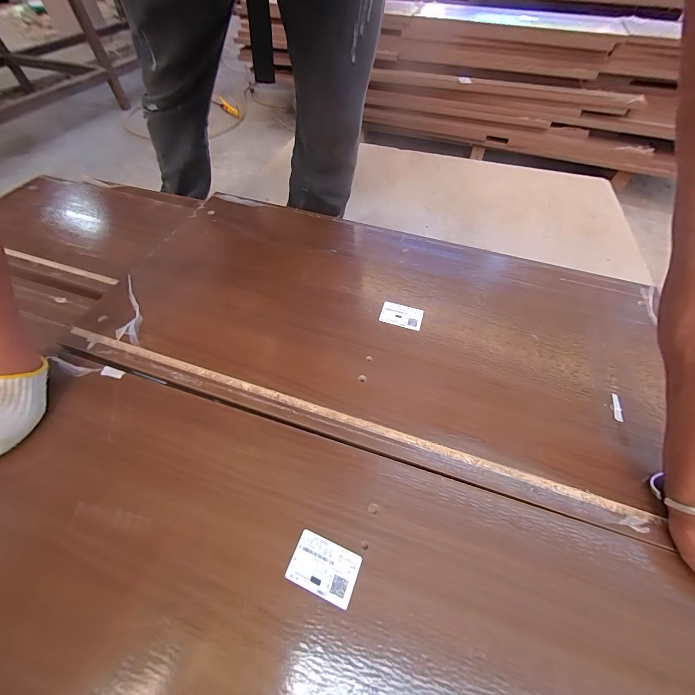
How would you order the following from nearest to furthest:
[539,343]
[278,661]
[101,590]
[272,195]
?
1. [278,661]
2. [101,590]
3. [539,343]
4. [272,195]

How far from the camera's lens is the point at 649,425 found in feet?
1.167

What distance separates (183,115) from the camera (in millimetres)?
627

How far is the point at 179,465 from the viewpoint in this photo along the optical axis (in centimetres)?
31.0

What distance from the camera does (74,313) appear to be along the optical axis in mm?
525

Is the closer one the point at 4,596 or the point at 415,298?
the point at 4,596

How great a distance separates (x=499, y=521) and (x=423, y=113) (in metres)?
1.367

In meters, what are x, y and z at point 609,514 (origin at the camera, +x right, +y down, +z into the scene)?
(0.271, 0.172, 0.303)

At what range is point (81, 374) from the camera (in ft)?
1.197

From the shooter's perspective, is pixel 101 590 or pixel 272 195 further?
pixel 272 195

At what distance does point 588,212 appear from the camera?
0.918 m

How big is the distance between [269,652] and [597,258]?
1.055 m

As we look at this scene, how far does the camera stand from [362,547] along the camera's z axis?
282 mm

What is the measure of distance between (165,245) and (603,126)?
142.0 centimetres

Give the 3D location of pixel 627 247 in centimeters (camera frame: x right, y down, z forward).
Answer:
(78.7, -28.0, 82.5)

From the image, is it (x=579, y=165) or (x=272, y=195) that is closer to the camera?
(x=272, y=195)

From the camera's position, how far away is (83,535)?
0.917ft

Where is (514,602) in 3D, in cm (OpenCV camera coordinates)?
(15.0, 22.9, 26.4)

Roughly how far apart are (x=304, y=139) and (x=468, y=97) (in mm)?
960

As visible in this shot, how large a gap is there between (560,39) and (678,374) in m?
1.309

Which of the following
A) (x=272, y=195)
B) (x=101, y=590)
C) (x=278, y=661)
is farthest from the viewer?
(x=272, y=195)

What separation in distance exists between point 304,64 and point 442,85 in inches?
36.69

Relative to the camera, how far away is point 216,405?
346mm
